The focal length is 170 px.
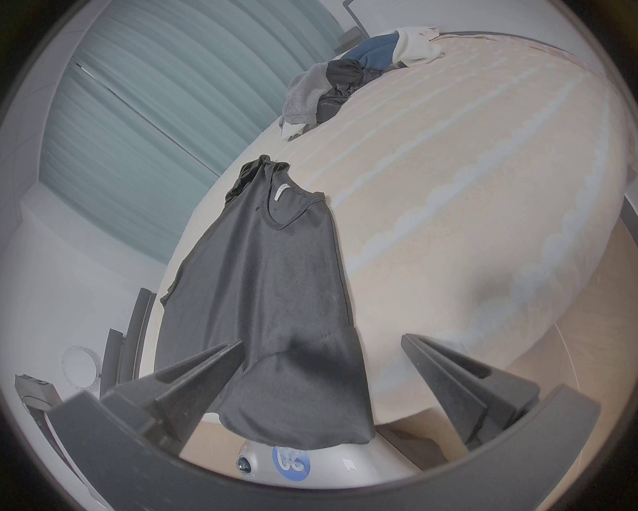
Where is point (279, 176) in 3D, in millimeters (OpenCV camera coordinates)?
(-70, -140, 285)

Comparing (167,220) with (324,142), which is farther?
(167,220)

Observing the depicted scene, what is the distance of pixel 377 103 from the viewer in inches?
9.42

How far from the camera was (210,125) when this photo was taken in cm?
108.8

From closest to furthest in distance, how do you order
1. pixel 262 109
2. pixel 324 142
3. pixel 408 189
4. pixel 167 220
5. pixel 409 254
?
pixel 409 254 < pixel 408 189 < pixel 324 142 < pixel 262 109 < pixel 167 220

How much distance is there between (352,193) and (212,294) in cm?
24.9

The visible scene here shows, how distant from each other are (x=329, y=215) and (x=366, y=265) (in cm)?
6.9

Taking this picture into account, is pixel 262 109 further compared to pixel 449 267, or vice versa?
pixel 262 109

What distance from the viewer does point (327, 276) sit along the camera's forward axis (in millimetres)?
131

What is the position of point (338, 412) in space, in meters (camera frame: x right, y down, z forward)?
(0.011, 0.092, 0.079)

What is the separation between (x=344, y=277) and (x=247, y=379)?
0.128 meters

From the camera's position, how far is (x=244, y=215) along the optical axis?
0.981ft

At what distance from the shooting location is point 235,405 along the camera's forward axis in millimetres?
122

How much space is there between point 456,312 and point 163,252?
2.879m

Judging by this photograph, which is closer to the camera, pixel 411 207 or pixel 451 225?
pixel 451 225

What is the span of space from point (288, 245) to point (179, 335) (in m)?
0.312

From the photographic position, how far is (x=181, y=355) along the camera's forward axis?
221mm

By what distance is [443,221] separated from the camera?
9.6cm

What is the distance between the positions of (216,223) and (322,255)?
1.255ft

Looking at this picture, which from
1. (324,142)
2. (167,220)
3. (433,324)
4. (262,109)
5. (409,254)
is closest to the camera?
(433,324)

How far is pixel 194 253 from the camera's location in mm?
435

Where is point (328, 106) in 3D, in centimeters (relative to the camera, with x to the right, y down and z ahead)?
(2.1, -33.5, 31.3)

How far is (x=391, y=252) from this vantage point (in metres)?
0.111
